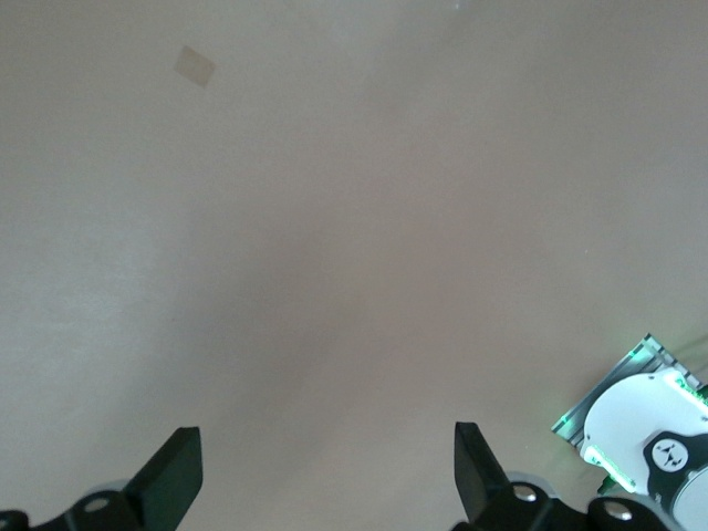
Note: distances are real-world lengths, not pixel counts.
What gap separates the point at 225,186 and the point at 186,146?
5.0 centimetres

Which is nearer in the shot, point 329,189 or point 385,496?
point 329,189

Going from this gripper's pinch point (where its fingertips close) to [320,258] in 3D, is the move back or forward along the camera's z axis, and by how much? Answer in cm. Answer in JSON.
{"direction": "forward", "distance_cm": 30.0}

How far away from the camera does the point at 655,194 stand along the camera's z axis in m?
0.510

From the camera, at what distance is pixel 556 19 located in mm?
418

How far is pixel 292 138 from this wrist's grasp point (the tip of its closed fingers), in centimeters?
31.9

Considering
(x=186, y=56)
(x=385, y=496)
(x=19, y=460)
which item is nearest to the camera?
(x=186, y=56)

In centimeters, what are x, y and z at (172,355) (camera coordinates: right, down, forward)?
(-20.6, 9.5, 47.5)

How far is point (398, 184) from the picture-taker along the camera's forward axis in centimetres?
45.1

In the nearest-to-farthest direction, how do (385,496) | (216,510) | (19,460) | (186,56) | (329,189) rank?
(186,56) < (329,189) < (19,460) < (216,510) < (385,496)

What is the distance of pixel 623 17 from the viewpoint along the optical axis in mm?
429

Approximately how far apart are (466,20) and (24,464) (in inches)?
26.59

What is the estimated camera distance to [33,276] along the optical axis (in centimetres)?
41.8

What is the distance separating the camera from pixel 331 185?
0.438 m

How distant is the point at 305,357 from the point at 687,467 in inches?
18.19

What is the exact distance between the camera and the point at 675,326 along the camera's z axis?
59.2 centimetres

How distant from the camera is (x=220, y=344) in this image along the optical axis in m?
0.480

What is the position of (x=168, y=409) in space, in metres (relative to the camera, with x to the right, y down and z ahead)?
(-0.221, 0.163, 0.499)

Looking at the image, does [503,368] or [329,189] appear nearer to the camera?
[329,189]

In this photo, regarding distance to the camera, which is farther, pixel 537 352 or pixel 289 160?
pixel 537 352

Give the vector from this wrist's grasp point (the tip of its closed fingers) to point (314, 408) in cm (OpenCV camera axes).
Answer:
(-4.3, 11.0, 37.0)

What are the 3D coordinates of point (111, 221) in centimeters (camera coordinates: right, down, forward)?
(-23.9, -4.7, 41.3)

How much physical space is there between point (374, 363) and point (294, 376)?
9.8 cm

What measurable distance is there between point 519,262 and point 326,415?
0.303m

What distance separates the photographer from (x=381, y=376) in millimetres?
534

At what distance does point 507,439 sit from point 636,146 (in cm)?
41.8

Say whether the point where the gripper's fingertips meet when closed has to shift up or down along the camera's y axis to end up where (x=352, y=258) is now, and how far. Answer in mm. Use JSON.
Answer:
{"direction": "up", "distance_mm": 75}
